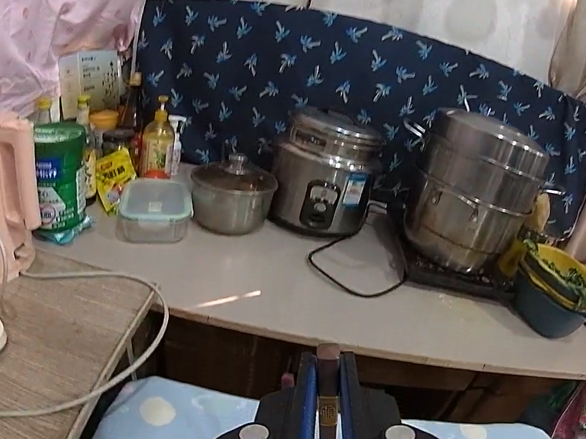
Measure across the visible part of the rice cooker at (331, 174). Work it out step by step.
Real span: about 22.5 cm
Opposite edges: (274, 160), (372, 185)
Span in the image = sqrt((372 - 274)^2 + (185 - 160)^2) = 101 px
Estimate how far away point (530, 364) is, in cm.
63.4
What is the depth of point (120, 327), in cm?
43.2
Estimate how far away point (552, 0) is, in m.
0.824
